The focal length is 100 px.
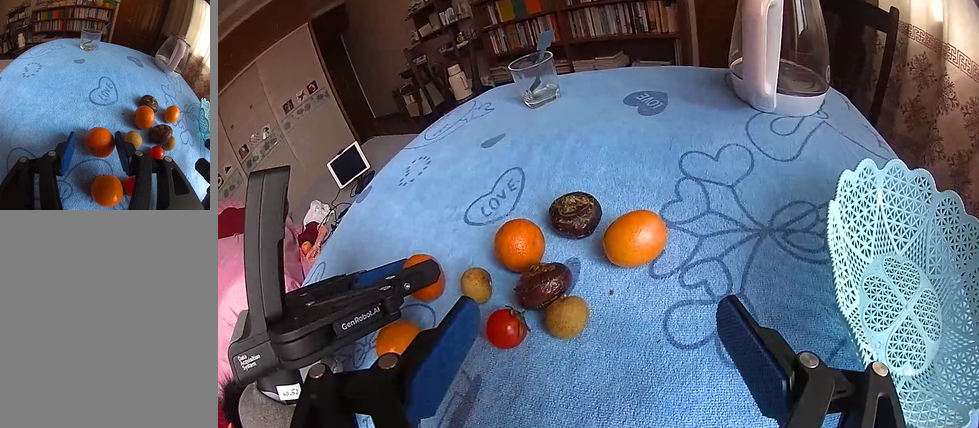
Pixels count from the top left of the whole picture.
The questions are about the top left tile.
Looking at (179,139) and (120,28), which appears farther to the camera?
(120,28)

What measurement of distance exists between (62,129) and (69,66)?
0.168 m

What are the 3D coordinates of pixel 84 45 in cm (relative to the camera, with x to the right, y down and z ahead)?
(-7.0, -22.0, 32.4)

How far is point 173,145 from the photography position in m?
0.139

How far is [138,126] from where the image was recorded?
6.31 inches

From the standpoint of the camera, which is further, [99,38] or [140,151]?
[99,38]

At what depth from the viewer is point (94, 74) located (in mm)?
231

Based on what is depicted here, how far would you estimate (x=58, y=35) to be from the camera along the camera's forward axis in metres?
1.535

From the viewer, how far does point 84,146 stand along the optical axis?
12.9 centimetres

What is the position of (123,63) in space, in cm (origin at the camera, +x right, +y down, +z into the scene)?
(6.2, -13.2, 30.8)

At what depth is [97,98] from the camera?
0.618 ft

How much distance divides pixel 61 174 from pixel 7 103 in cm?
17.2

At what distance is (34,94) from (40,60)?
0.134 meters

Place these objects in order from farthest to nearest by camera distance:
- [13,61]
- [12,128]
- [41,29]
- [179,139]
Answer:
1. [41,29]
2. [13,61]
3. [179,139]
4. [12,128]

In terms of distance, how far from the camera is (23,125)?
0.117 metres

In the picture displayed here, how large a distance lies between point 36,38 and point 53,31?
418 millimetres

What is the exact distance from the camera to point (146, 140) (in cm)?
15.7
